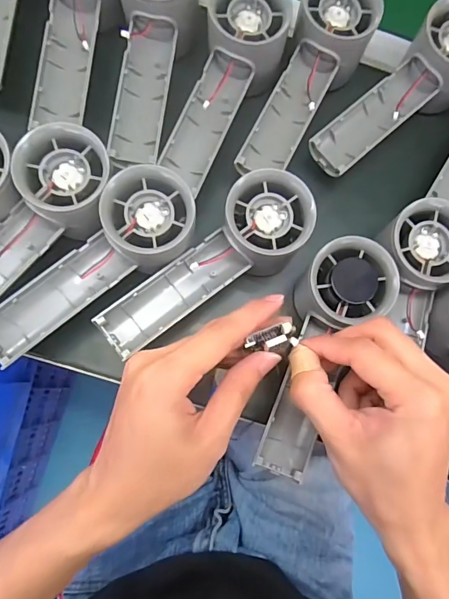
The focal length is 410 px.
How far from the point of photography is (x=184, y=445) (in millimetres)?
209

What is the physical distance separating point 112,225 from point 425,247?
0.21m

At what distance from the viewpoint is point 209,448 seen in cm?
21.8

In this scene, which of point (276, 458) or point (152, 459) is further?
point (276, 458)

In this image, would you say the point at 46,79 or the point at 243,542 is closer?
the point at 46,79

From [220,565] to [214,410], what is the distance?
0.21 m

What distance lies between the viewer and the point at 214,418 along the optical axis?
223 mm

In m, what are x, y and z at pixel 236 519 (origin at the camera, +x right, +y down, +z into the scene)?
(0.012, 0.219, 0.397)

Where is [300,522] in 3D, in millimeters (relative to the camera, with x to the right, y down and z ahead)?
(75, 221, 391)

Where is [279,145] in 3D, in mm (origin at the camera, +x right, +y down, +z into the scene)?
(42, -113, 314)

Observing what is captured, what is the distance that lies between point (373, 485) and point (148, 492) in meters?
0.12

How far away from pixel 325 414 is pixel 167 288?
0.14m

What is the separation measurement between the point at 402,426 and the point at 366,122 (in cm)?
23.8

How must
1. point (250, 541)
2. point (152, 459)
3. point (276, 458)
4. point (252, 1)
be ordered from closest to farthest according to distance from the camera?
point (152, 459) → point (276, 458) → point (252, 1) → point (250, 541)

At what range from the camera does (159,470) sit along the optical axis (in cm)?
20.9

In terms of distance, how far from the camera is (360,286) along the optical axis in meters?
0.26

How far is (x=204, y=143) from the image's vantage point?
12.35 inches

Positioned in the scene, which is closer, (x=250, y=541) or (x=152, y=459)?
(x=152, y=459)

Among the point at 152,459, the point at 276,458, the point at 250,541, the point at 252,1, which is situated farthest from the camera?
the point at 250,541

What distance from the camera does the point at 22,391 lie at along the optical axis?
2.274 feet

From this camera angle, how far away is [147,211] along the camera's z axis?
0.906 ft

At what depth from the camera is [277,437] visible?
263 mm

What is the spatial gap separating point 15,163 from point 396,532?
307 millimetres
